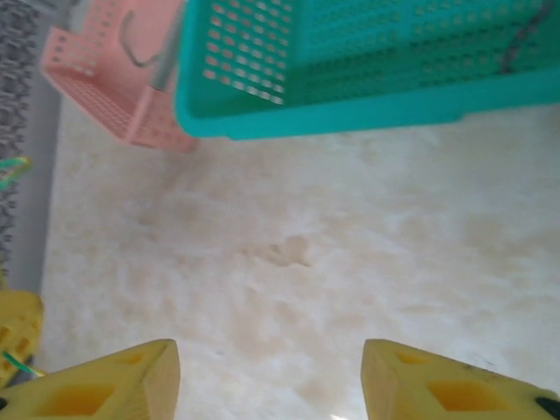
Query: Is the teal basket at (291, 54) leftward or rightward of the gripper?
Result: right
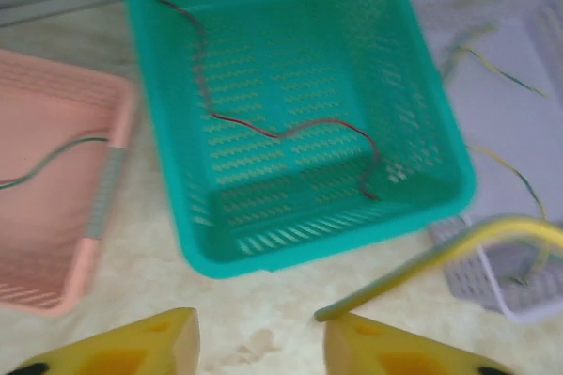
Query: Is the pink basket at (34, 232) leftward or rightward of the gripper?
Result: left
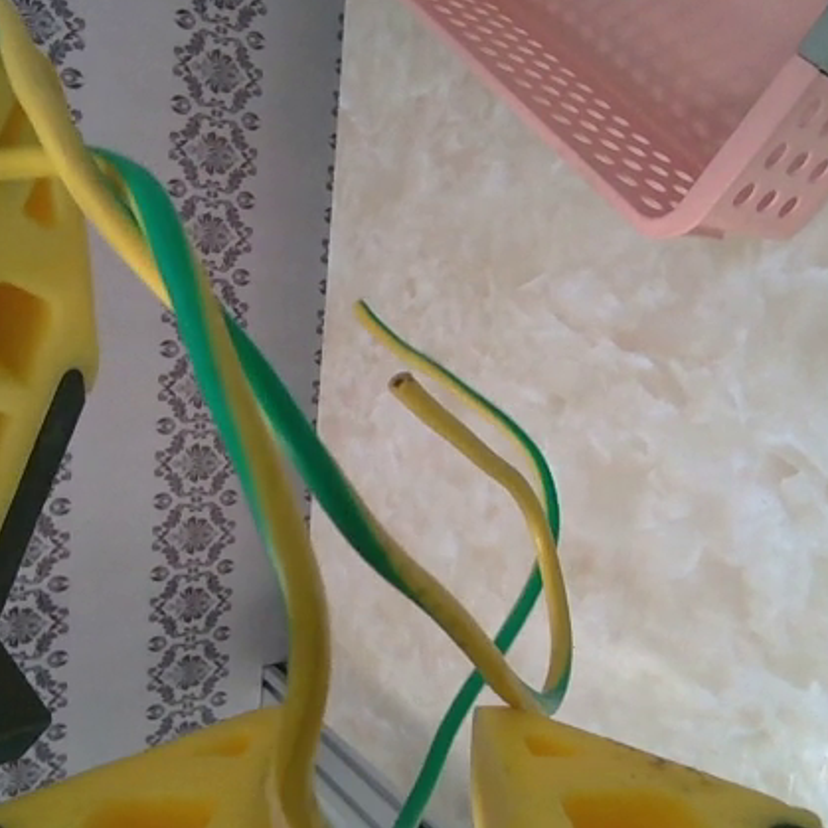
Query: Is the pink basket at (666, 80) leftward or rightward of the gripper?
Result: right
